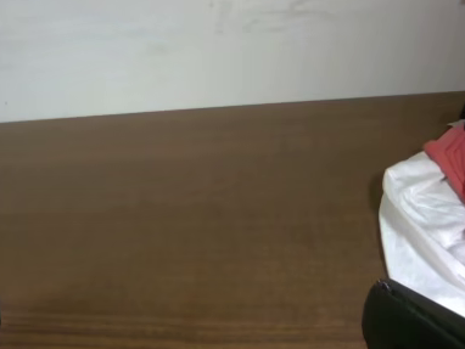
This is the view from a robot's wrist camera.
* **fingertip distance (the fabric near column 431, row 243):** 30cm.
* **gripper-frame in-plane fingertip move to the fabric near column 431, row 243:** Right by 20cm, down by 12cm.
